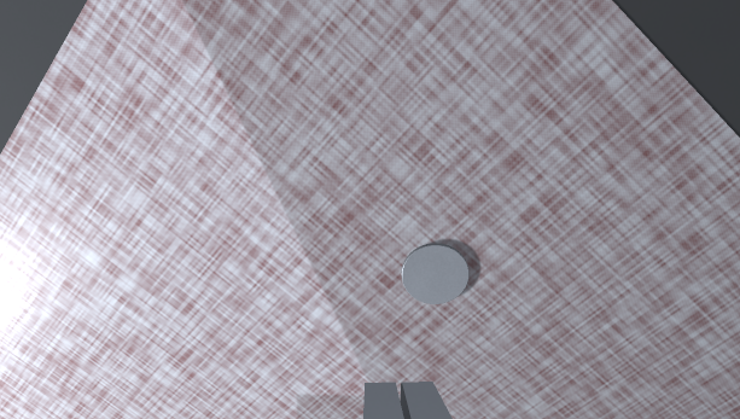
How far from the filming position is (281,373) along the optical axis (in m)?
0.17

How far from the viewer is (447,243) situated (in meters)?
0.15

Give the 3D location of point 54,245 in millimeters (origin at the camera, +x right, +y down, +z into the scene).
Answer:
(-115, 13, 149)

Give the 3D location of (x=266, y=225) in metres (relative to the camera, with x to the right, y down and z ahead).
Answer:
(-0.035, 0.006, 0.145)

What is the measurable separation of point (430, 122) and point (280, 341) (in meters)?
0.09

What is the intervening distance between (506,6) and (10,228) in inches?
7.07

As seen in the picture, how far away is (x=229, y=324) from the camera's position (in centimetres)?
15.8

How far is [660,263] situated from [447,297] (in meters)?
0.07

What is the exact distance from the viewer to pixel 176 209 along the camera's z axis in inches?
5.67

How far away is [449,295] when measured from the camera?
0.15 m

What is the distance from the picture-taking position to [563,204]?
0.14 m

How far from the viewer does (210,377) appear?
0.545ft

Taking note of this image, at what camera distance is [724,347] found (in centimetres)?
15.6

